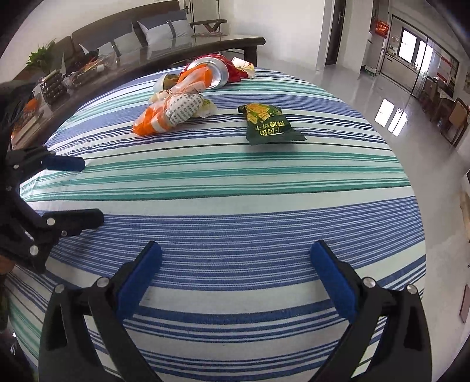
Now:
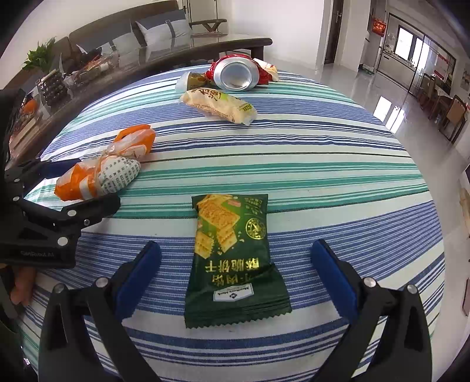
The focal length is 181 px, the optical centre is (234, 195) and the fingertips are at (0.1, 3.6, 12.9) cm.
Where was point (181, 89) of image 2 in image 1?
[158, 90]
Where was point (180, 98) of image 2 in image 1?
[150, 100]
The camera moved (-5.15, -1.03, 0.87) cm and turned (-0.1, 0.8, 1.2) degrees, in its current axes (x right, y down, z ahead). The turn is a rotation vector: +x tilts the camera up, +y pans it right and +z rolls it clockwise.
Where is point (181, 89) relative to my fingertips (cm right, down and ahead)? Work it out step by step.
Same point in image 1: (158, 90)
Lens distortion: too large to triangulate
Depth ≈ 23.4 cm
Right of the camera ≈ -8.2 cm
Down from the camera ≈ -16.2 cm
Offset = (right, down, depth) - fingertips = (-8.2, -16.2, 23.4) - (0.1, 3.6, 12.9) = (-8.3, -19.8, 10.5) cm
Is that point where the fingertips would close? no
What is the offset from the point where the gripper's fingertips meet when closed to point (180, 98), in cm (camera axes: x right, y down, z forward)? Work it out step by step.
Same point in image 1: (150, 100)
Lens distortion: too large to triangulate
Depth ≈ 19.0 cm
Right of the camera ≈ -6.5 cm
Down from the camera ≈ -11.6 cm
Offset = (right, down, depth) - fingertips = (-6.5, -11.6, 19.0) - (0.1, 3.6, 12.9) = (-6.6, -15.2, 6.1) cm
Is that point where the fingertips would close? no
